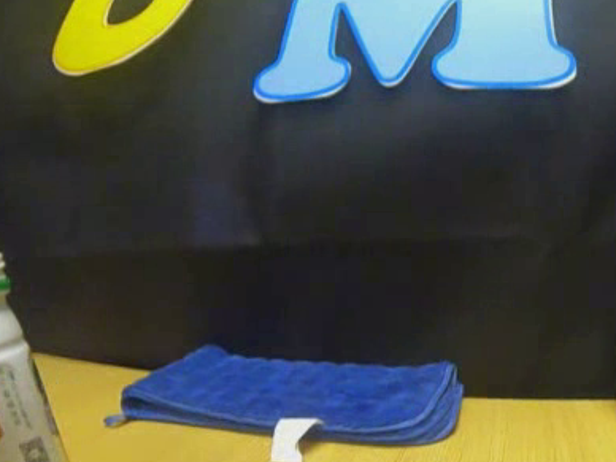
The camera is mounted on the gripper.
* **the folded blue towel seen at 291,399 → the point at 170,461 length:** 147 mm
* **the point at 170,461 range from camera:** 391 mm
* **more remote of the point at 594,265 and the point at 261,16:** the point at 261,16
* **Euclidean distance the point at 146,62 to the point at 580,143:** 572 mm
